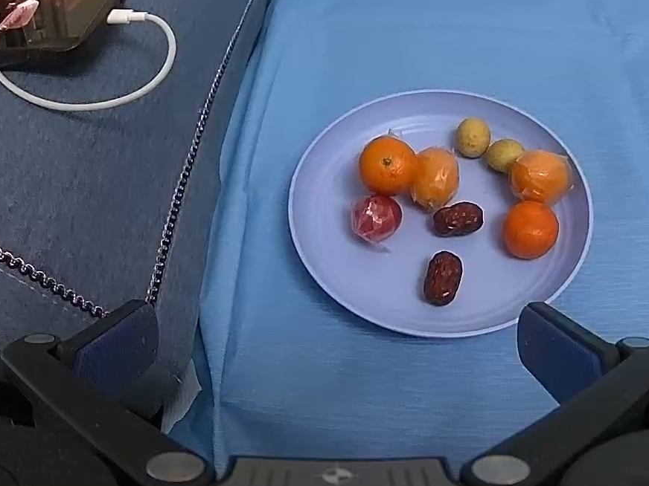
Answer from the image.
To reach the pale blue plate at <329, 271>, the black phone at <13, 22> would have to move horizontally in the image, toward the right.
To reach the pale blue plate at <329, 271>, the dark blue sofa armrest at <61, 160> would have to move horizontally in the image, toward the right.
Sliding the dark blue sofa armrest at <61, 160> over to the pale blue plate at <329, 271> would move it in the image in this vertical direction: down.
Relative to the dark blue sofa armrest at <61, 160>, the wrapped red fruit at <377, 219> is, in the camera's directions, 17 centimetres right, 4 centimetres down and 9 centimetres forward.
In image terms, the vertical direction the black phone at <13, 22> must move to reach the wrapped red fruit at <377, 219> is down.
